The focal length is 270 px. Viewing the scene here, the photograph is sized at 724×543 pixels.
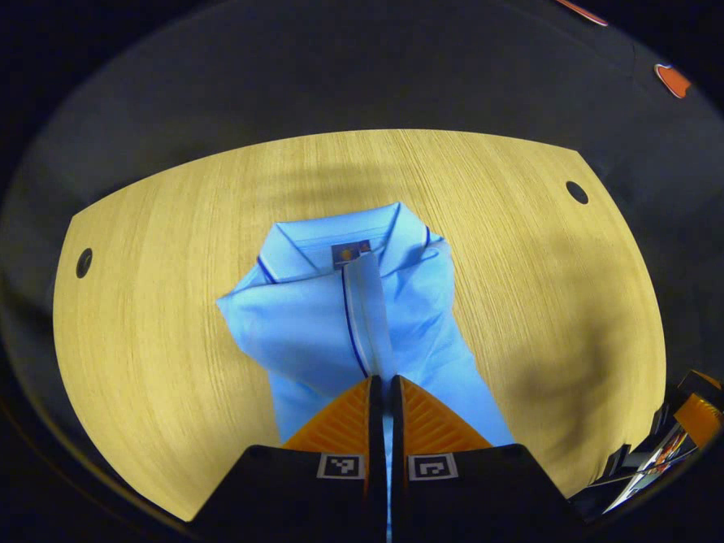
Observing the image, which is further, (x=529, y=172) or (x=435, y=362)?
(x=529, y=172)

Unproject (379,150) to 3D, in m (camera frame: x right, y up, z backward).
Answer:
(0.021, 0.186, -0.318)

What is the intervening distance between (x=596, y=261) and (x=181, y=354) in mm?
556

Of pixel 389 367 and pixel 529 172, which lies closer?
pixel 389 367

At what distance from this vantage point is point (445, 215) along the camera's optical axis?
28.0cm

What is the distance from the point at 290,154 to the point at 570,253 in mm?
413

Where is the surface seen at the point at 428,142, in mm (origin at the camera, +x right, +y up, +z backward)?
(93, 216, -330)

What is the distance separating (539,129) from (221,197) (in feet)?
1.791

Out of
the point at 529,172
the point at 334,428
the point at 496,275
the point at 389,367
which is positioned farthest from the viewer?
the point at 529,172

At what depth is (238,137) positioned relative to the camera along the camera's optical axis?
312mm

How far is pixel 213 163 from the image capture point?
30.8 cm

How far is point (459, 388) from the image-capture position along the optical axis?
0.669 feet

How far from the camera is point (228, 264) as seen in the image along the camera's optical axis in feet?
0.830

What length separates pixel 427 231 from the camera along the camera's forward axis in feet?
0.833

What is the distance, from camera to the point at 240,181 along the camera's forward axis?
0.294m

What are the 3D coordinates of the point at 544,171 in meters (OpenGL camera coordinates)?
(0.300, 0.197, -0.328)

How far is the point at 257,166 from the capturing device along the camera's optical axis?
0.999 feet

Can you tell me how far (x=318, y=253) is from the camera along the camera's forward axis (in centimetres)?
24.4

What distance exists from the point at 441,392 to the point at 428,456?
0.153m

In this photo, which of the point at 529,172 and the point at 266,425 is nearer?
the point at 266,425

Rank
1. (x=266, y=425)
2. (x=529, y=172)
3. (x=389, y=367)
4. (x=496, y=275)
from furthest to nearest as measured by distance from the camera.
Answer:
(x=529, y=172), (x=496, y=275), (x=266, y=425), (x=389, y=367)

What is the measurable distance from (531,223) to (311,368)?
0.323m

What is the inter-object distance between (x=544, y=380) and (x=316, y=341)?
0.812 feet
